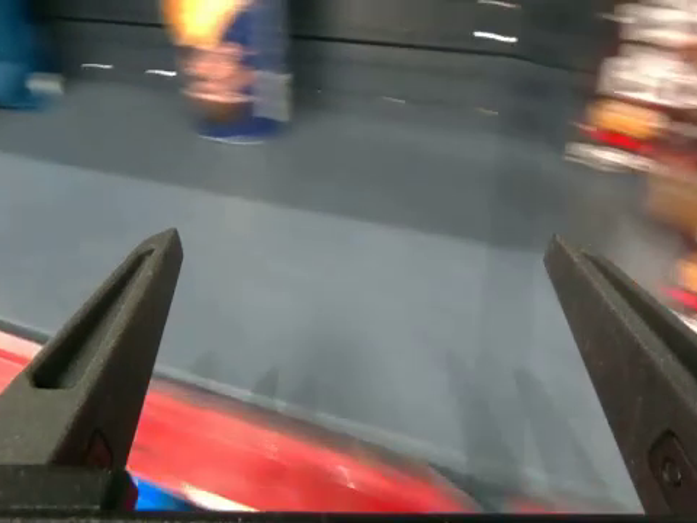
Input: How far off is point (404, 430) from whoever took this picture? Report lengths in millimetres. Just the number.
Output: 187
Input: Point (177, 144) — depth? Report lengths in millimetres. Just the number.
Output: 367
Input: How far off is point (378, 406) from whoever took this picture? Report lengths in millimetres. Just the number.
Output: 195
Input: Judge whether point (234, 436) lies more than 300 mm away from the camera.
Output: nope
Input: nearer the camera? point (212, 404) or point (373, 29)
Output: point (212, 404)
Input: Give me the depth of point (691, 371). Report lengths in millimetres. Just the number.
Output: 84
